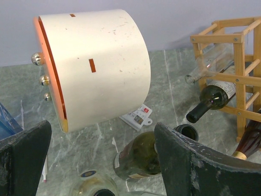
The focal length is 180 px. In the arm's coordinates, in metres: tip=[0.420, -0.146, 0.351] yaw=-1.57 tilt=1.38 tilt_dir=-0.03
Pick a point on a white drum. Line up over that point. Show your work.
White drum: at (100, 67)
Spot straight below the gripper: (81, 174)
Error right in the image ≈ 0.007 m
Error up in the image ≈ 0.135 m
Image right, in the arm's axes = (cos(yaw), sin(yaw)) = (cos(-1.57), sin(-1.57)) = (0.001, -1.000)
Image up, in the arm's axes = (-sin(yaw), cos(yaw)) = (1.000, 0.001)
Move = error right * image right + error up * image up = 0.007 * (0.001, -1.000) + 0.135 * (1.000, 0.001) = (0.135, -0.007) m
Goal = tip + move = (0.420, -0.146) + (0.135, -0.007) = (0.555, -0.153) m
Length of the move = sqrt(0.135^2 + (-0.007)^2) = 0.135 m
Already lined up (within 0.02 m)? 0.135 >= 0.02, so no
